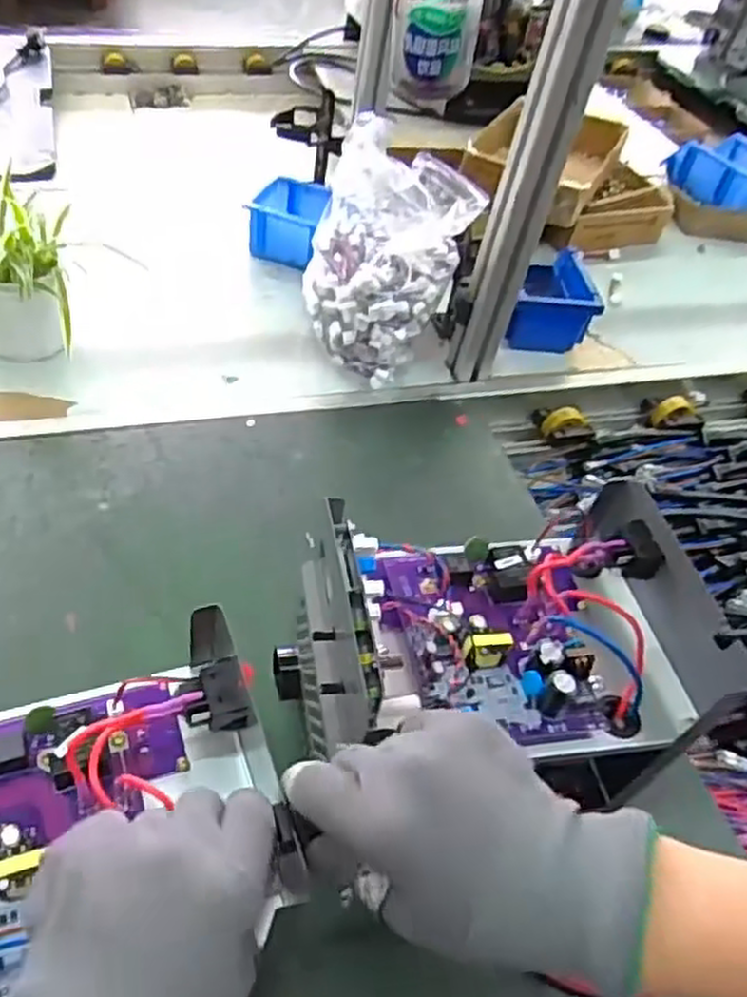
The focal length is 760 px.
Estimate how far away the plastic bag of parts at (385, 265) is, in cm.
82.7
